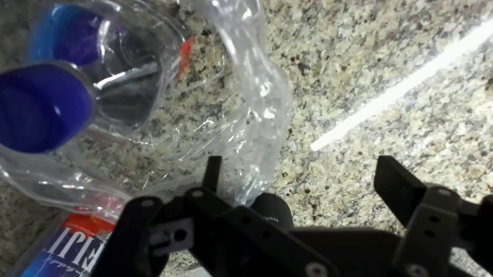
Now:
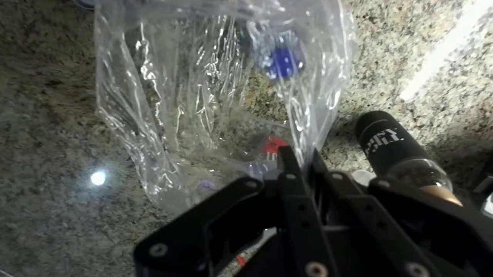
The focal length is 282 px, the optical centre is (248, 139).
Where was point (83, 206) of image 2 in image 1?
out of view
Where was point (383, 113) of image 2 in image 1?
[278, 200]
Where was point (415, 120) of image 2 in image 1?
[314, 218]
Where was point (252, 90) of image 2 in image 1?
hidden
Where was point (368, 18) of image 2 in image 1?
[297, 64]
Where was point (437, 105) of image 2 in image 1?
[345, 208]
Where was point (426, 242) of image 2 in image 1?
on the gripper
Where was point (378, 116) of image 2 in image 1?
[269, 207]
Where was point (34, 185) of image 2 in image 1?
out of view
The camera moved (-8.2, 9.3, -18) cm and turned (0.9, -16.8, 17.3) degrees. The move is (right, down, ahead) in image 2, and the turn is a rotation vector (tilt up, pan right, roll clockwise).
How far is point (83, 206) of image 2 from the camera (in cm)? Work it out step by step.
In image 1: out of view, so can't triangulate
Estimated depth ~ 50.4 cm
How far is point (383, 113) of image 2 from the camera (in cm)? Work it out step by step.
In image 1: (278, 200)
Lens distortion: small
Without the rotation = (278, 200) rotated by (-0.9, 16.8, -17.3) degrees = (386, 184)
Disparity in y = 184 - 113 = 71 px
Pixels from centre = 184 - 139 = 45 px
Depth = (focal length * move down - pixels from centre * move ahead) / disparity = (282 * 9.3 - 45 * (-18)) / 71 = (2622.6 - (-810)) / 71 = 3432.6 / 71 = 48.3 cm
